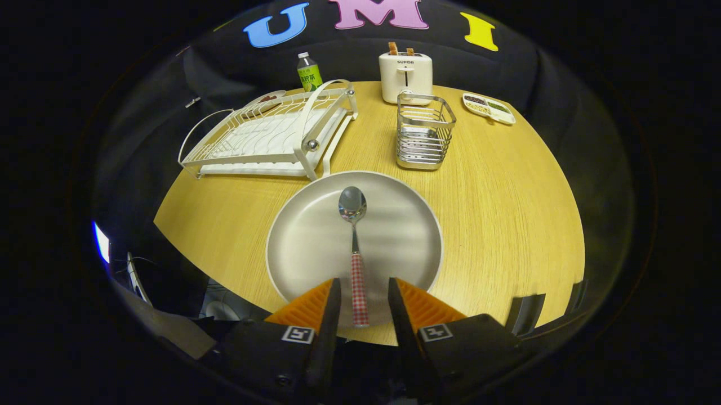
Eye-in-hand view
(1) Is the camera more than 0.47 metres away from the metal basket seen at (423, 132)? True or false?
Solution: false
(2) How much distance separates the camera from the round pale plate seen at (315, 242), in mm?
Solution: approximately 208 millimetres
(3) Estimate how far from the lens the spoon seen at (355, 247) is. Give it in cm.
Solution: approximately 19 centimetres
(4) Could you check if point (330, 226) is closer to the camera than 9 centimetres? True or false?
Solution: false
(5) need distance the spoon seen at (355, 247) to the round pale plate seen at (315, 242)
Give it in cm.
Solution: approximately 5 centimetres
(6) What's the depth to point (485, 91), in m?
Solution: approximately 0.49 metres
